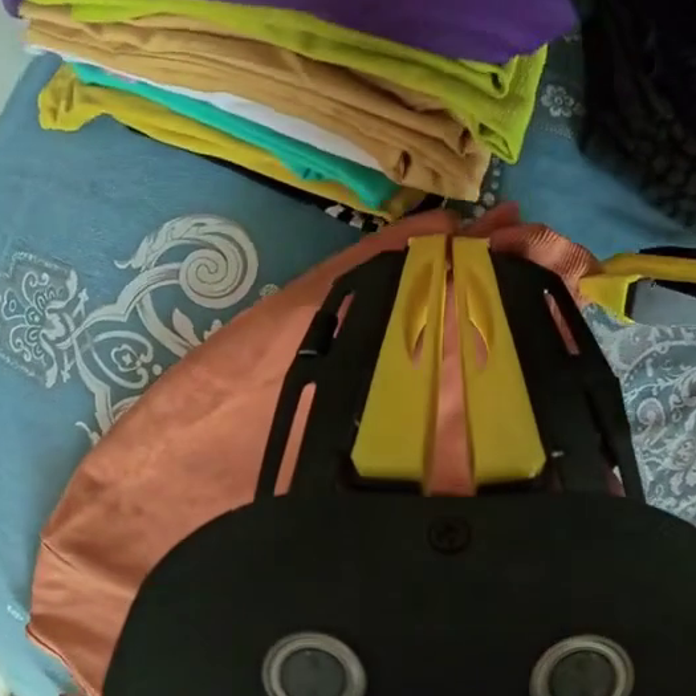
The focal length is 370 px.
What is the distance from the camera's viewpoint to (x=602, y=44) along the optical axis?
0.20 meters

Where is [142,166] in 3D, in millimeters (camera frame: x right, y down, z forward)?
(-210, -157, 314)

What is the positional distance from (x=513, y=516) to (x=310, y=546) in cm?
3.2

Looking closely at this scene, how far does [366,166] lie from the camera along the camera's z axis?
0.773 feet

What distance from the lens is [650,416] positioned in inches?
13.00

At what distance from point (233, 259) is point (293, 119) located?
139mm

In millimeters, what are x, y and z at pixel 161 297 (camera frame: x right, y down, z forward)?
(-169, -36, 320)

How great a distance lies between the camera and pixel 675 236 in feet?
0.94

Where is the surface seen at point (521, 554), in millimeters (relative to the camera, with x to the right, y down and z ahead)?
(23, 33, 49)

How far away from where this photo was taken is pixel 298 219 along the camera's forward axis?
31.7 cm

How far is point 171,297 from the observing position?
1.050 feet

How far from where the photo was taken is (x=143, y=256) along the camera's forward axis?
1.044 ft

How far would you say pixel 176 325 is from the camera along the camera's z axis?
321 millimetres

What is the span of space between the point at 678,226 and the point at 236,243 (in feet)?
1.48

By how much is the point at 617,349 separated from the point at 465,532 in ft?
1.20

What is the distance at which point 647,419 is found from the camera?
331mm

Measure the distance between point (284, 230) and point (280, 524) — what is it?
0.29 meters
